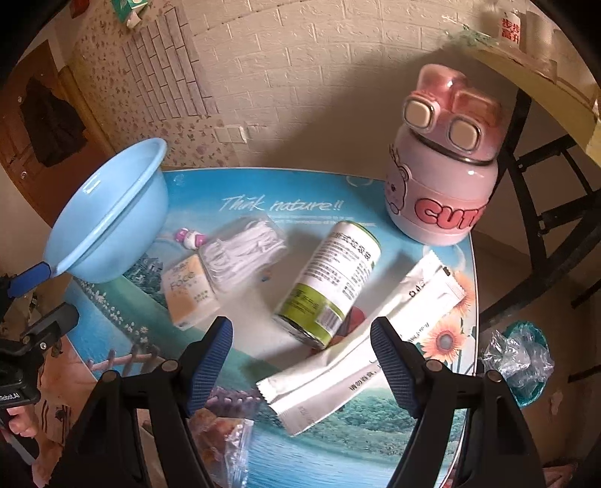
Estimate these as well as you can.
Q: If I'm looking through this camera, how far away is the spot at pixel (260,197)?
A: It's about 0.277 m away.
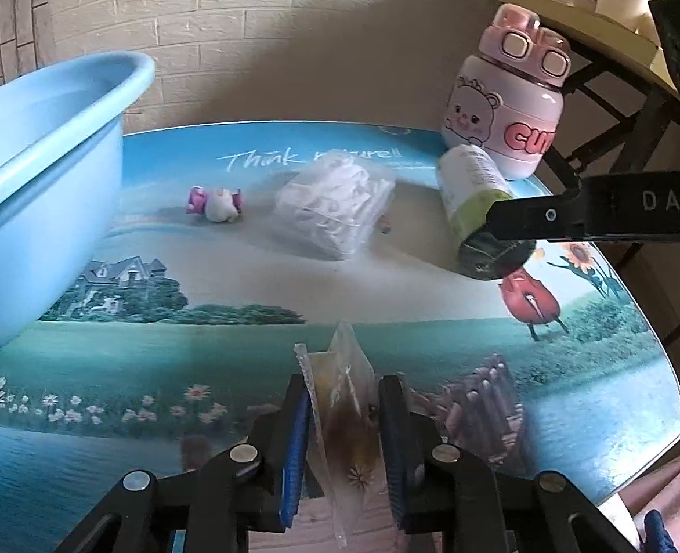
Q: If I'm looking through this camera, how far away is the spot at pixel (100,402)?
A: It's about 0.121 m away.
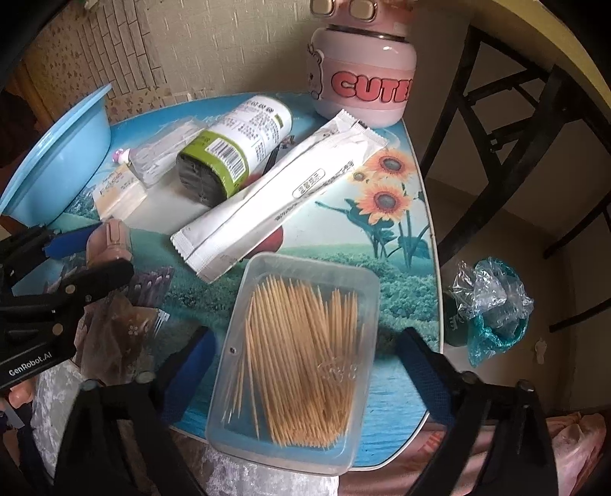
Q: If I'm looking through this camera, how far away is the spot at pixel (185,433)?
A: It's about 0.089 m away.
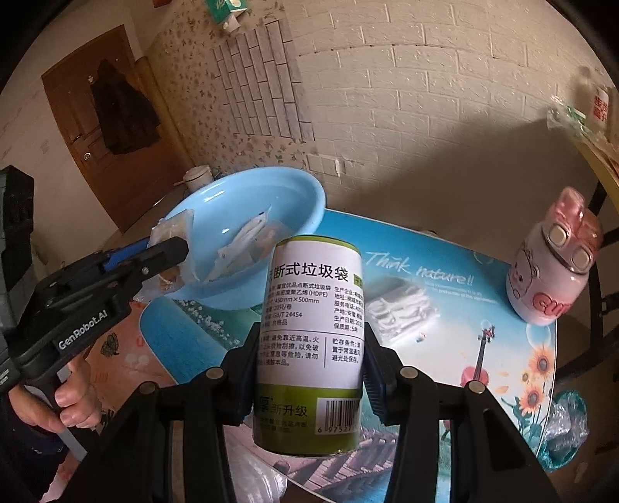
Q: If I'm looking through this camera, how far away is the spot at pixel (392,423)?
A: It's about 0.066 m away.
